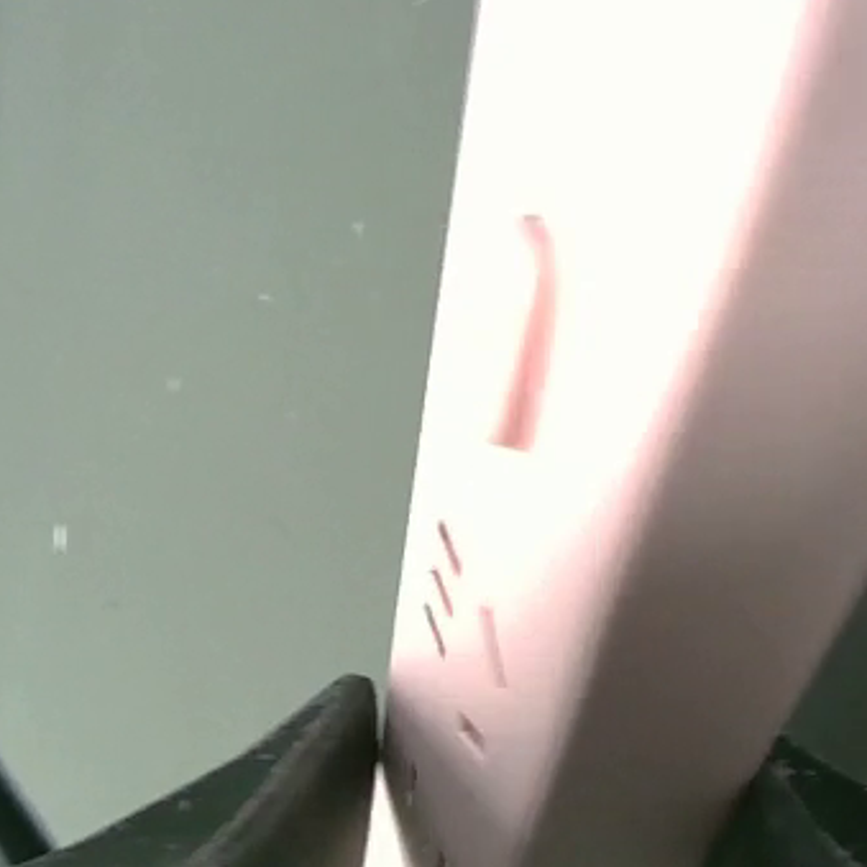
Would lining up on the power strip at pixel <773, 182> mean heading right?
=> yes
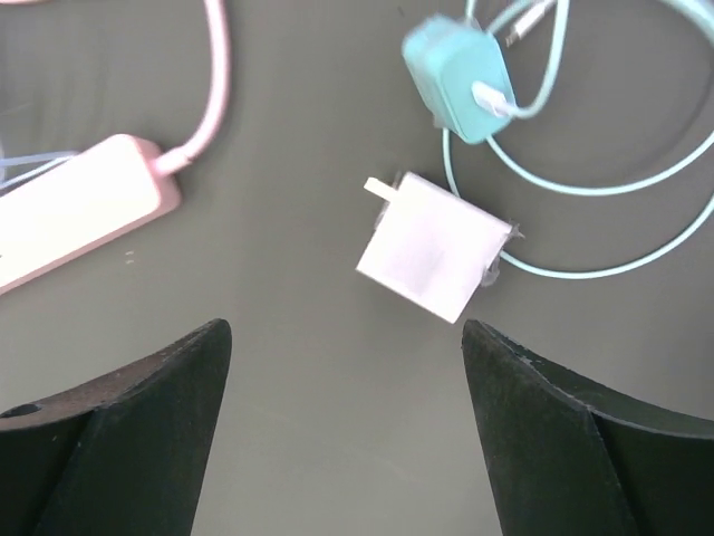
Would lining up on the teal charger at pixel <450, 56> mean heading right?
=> yes
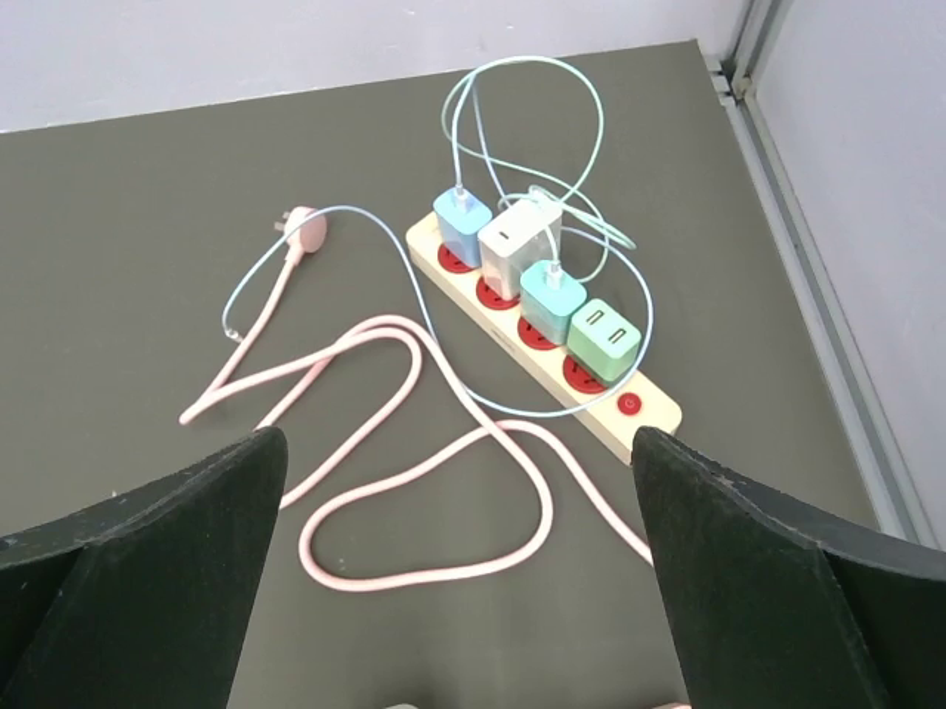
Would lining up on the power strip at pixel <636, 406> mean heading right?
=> yes
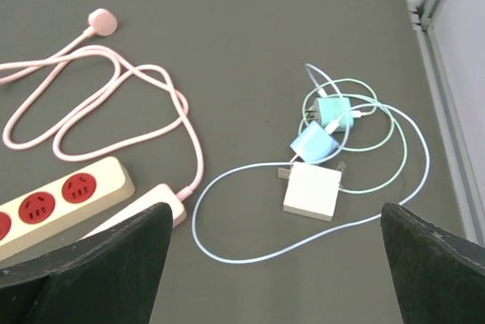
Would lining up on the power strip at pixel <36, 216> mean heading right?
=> no
